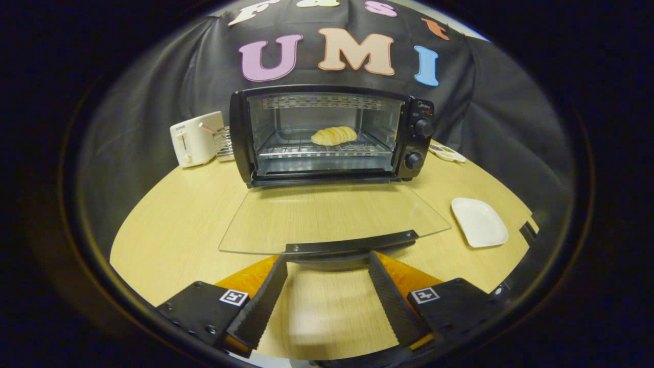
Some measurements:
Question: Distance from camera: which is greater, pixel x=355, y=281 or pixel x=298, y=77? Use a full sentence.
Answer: Between pixel x=355, y=281 and pixel x=298, y=77, the greater distance from the camera belongs to pixel x=298, y=77.

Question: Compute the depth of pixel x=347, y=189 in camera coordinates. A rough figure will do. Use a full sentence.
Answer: The photo places pixel x=347, y=189 at a depth of 300mm.

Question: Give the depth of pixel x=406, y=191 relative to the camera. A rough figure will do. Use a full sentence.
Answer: Seen from the camera, pixel x=406, y=191 lies at a depth of 309mm.

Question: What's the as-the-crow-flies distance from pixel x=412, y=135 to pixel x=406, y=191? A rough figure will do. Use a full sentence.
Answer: Measured point to point, pixel x=412, y=135 and pixel x=406, y=191 are 125mm apart.

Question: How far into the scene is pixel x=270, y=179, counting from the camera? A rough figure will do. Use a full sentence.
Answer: The depth of pixel x=270, y=179 is 266mm.

